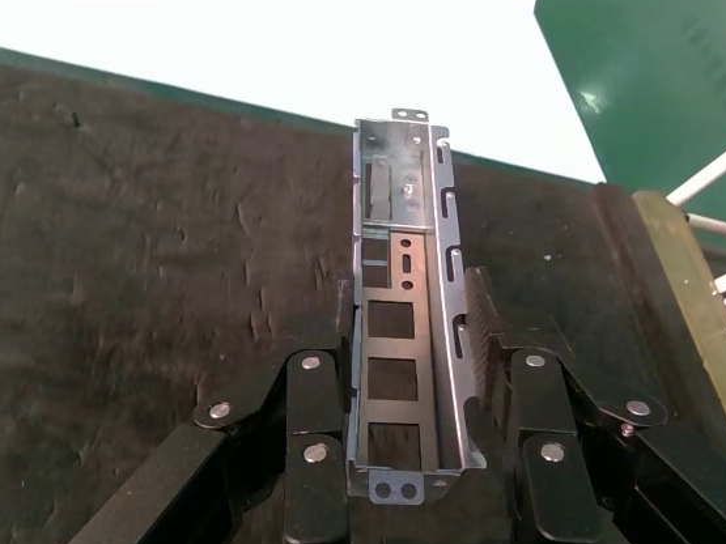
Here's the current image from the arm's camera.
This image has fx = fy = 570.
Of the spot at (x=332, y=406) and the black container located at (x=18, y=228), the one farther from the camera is the black container located at (x=18, y=228).
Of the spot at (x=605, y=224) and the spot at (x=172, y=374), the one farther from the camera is the spot at (x=605, y=224).
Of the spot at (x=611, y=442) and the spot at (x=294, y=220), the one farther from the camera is the spot at (x=294, y=220).
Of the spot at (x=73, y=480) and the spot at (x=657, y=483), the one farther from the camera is the spot at (x=73, y=480).
